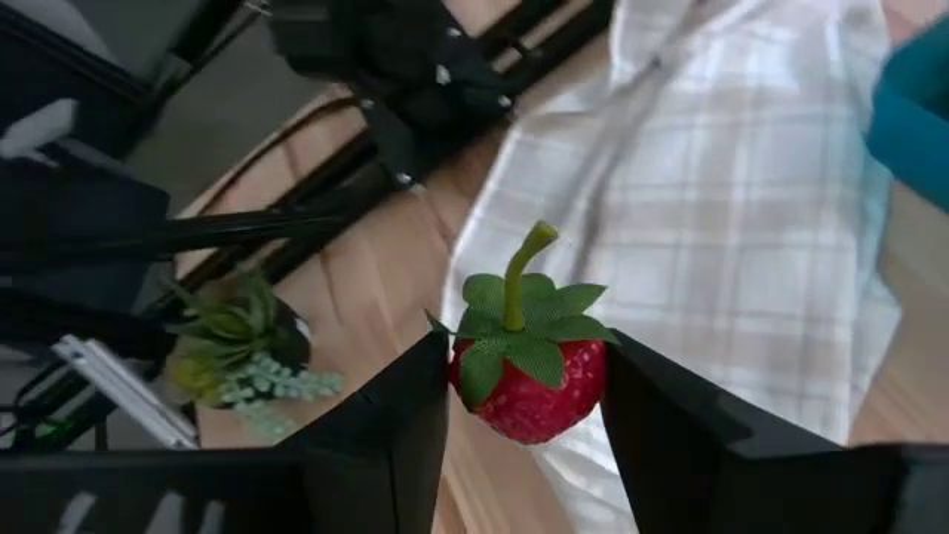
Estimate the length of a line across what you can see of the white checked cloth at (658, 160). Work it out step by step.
Physical span ≈ 24.9 cm
Endpoints: (522, 120), (881, 228)
Apparent span = √((881 − 522)² + (228 − 120)²) = 375 px
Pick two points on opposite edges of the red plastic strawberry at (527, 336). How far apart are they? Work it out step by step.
Physical span ≈ 3.7 cm
Endpoints: (479, 275), (588, 414)
Apparent span = √((588 − 479)² + (414 − 275)²) = 177 px
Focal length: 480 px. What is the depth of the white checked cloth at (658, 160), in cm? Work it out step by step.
Depth = focal length × physical span / apparent span = 480 × 24.9 / 375 = 31.9 cm
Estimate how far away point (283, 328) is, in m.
0.382
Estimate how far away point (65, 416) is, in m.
0.540
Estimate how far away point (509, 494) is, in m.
0.319
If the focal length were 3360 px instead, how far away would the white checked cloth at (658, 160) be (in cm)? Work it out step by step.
Depth = focal length × physical span / apparent span = 3360 × 24.9 / 375 = 223.1 cm
